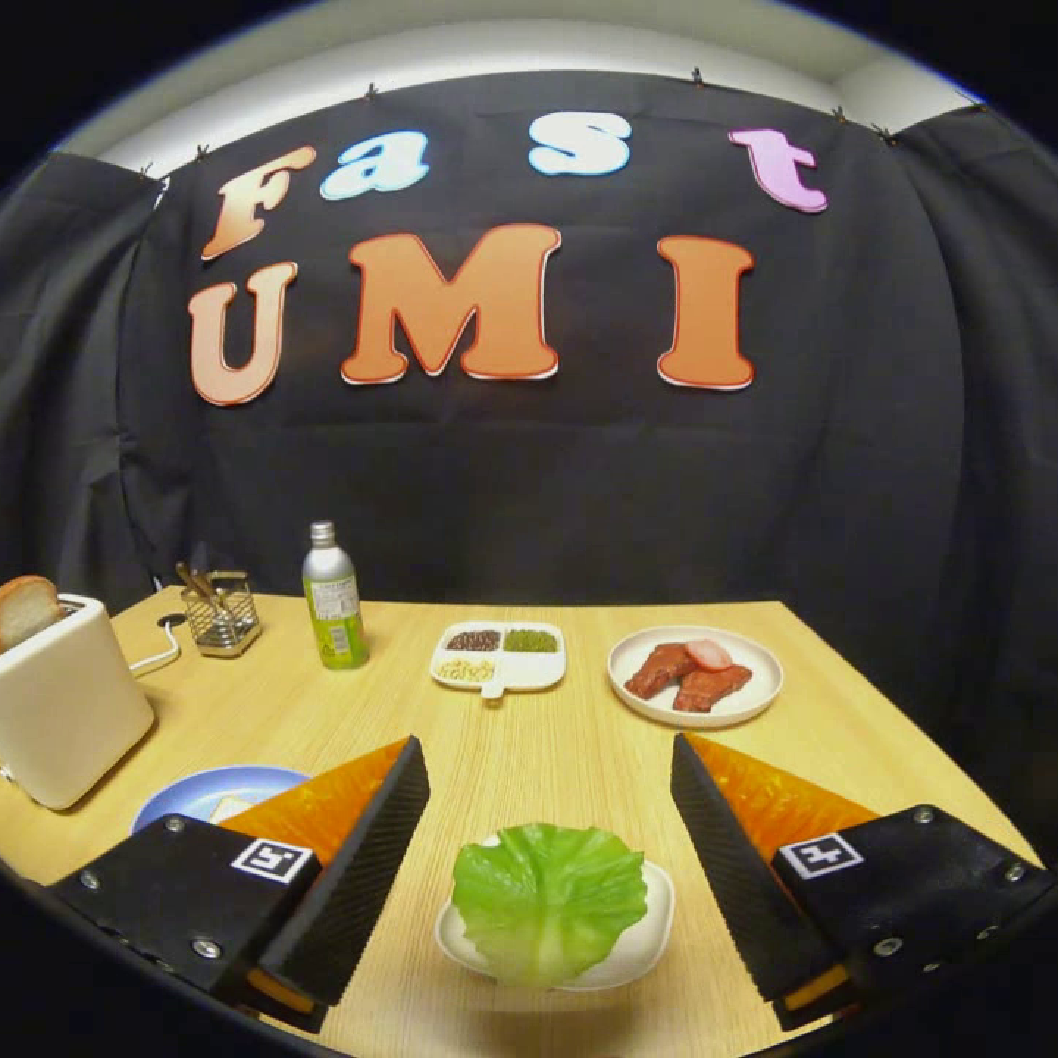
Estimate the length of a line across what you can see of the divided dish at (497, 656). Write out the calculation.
True span ≈ 16.0 cm
Edge pixels: (431, 659), (566, 662)
Span in the image = √((566 - 431)² + (662 - 659)²) = 135 px
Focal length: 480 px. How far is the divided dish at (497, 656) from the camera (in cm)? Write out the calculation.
Depth = focal length × true span / span in the image = 480 × 16.0 / 135 = 56.9 cm
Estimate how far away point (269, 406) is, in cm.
74.7
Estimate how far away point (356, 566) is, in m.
0.838
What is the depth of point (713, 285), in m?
0.631
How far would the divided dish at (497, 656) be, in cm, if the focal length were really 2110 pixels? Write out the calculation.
Depth = focal length × true span / span in the image = 2110 × 16.0 / 135 = 250.1 cm
